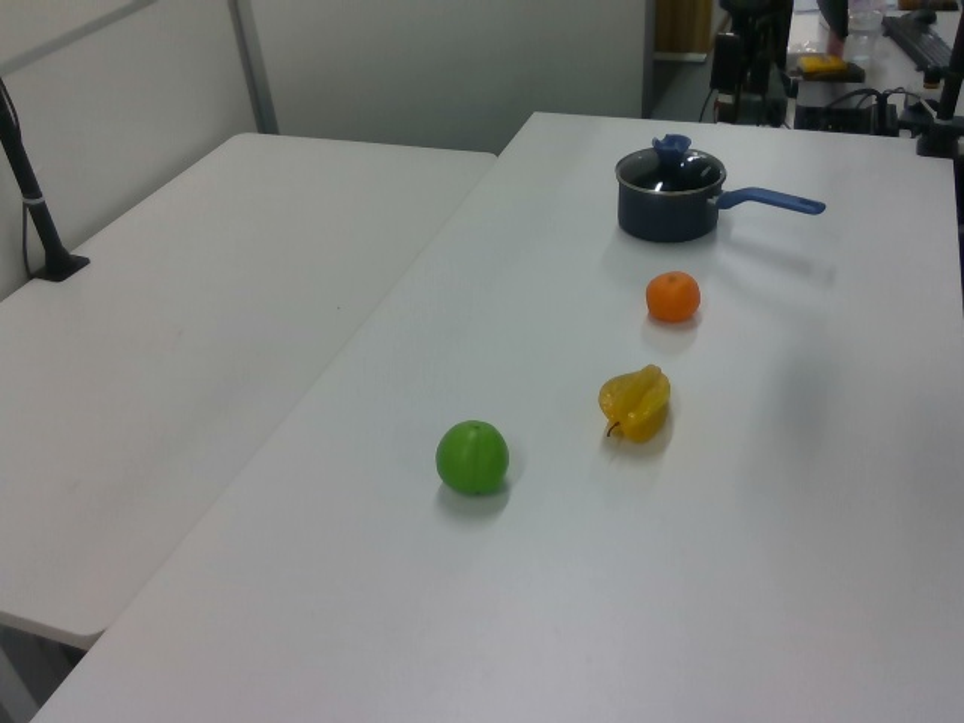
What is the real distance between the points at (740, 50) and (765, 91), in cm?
13.4
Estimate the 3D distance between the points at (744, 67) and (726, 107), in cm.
4.6
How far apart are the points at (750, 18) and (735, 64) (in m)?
0.05
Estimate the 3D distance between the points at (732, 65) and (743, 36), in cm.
3.6
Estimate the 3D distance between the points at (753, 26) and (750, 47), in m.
0.02
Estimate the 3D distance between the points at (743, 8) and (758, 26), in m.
0.04
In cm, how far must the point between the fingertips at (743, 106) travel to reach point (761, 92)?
4.3
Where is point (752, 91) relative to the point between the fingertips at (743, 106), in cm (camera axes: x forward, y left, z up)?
2.9, -1.9, 2.6
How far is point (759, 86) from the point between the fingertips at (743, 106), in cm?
4.4
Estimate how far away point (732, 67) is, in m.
0.97
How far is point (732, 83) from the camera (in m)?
0.98
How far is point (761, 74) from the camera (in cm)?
107.6
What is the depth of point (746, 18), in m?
0.97
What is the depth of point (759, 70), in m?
1.07
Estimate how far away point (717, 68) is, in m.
0.98
